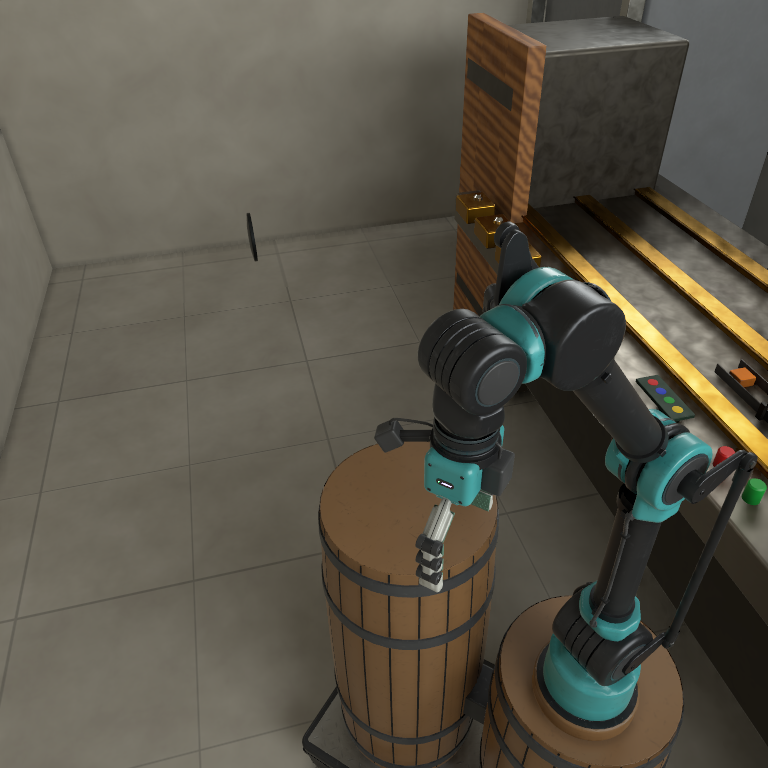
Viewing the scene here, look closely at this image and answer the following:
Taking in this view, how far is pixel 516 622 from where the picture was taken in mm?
1455

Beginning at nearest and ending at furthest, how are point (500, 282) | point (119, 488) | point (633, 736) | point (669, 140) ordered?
point (500, 282) → point (633, 736) → point (119, 488) → point (669, 140)

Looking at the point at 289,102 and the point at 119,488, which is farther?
the point at 289,102

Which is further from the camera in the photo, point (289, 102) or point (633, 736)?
point (289, 102)

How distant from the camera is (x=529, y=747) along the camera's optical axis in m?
1.295

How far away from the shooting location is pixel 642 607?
2305 millimetres

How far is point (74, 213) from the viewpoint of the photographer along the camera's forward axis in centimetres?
408.8

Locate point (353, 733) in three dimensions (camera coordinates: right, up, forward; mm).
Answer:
(-80, -914, 1766)

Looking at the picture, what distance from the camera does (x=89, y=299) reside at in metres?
3.961

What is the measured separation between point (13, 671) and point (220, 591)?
67.8 cm

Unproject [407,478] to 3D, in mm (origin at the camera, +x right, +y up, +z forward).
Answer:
(49, -197, 1409)

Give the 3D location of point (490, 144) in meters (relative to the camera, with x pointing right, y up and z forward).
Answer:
(0.436, 0.981, 2.767)

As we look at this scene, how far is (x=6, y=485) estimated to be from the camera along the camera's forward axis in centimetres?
281.2

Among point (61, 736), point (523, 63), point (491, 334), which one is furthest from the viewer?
point (523, 63)

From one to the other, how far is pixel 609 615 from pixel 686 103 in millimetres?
2957

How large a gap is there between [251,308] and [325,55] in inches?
59.97

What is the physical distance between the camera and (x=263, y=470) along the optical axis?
2848mm

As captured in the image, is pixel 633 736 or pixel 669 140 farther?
pixel 669 140

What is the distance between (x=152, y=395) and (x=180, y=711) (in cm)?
159.9

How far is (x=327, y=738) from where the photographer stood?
1835 mm

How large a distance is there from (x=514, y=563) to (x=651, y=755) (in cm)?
121.7

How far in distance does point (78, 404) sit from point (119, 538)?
914 mm

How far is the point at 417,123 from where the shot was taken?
4268mm
